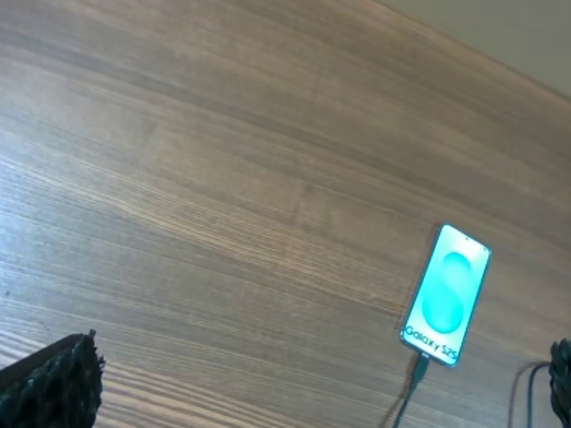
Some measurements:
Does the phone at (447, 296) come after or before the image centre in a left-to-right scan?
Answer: After.
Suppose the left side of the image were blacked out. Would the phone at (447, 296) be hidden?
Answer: No.
